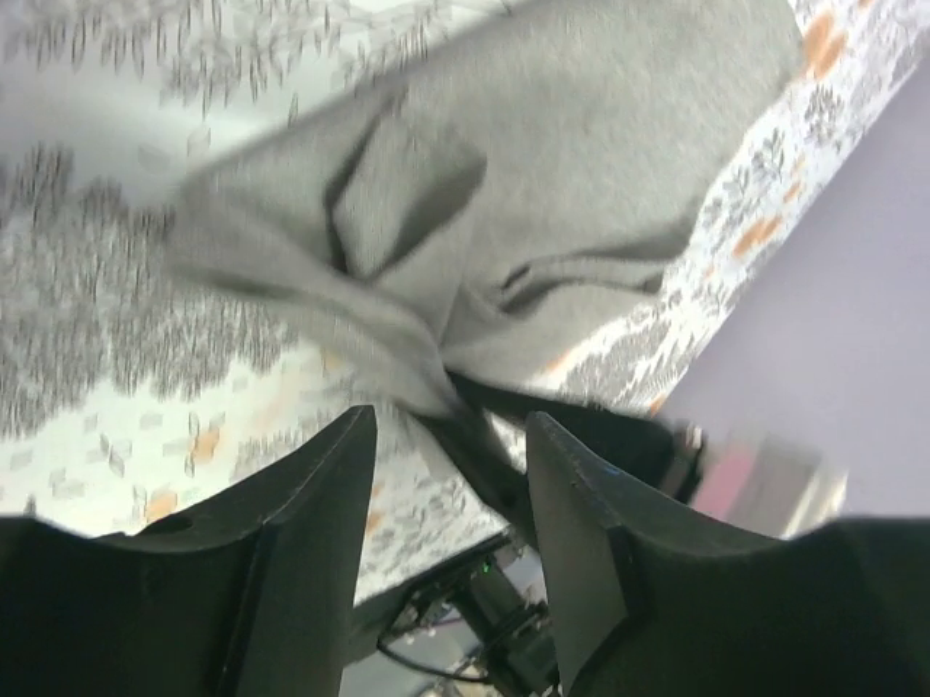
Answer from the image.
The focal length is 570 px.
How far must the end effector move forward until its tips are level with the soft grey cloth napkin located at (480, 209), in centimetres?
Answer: 11.1 centimetres
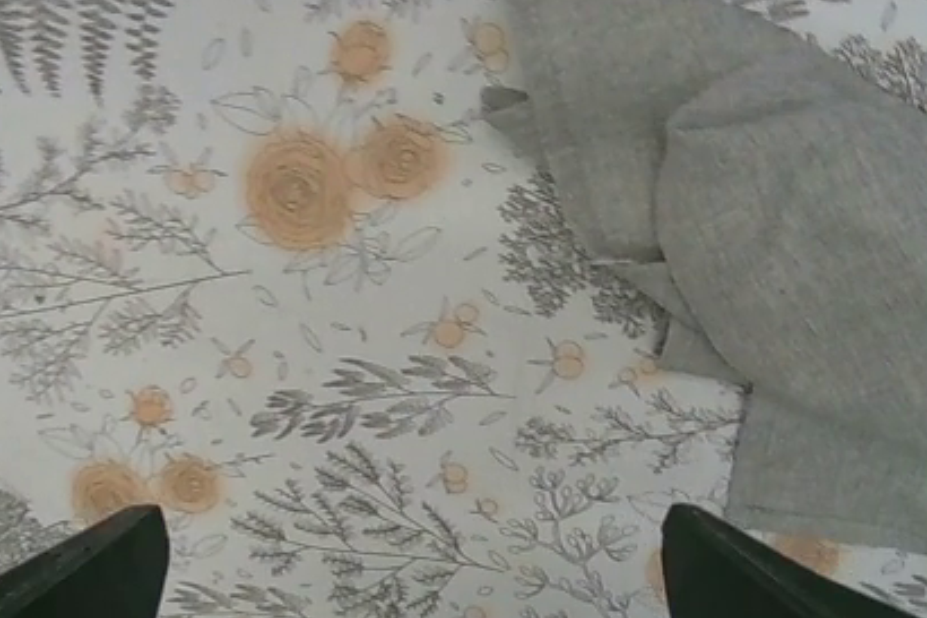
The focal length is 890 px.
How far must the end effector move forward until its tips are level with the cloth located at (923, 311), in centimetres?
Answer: 10.9 centimetres
